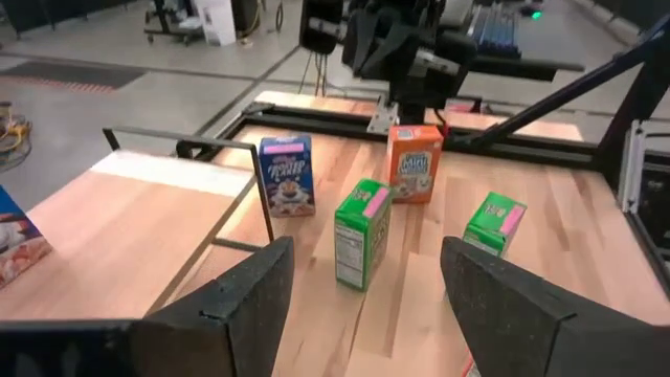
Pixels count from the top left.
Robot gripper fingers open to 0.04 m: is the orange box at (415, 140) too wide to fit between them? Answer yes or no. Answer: yes
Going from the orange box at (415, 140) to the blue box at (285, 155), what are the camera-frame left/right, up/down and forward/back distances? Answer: left 0.18 m / down 0.02 m / back 0.02 m
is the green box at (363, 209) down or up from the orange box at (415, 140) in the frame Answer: down
